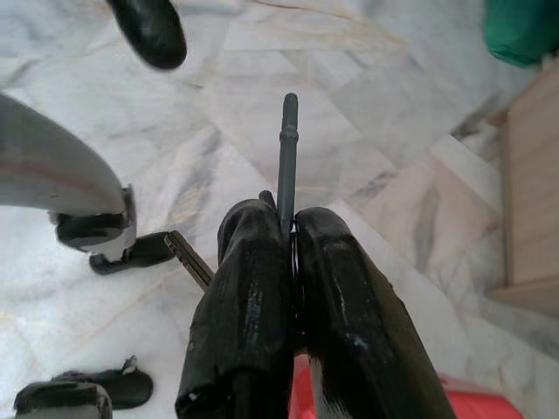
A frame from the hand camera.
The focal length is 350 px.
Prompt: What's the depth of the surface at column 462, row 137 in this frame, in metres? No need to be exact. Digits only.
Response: 1.04

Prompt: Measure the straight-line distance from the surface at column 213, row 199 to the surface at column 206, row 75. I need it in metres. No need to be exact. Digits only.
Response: 0.38

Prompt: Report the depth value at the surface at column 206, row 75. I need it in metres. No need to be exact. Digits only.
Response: 1.00

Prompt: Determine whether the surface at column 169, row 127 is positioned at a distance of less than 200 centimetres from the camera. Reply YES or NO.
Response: YES.

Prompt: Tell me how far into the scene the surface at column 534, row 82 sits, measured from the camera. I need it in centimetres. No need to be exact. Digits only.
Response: 92

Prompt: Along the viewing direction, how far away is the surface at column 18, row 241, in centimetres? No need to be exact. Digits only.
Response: 75

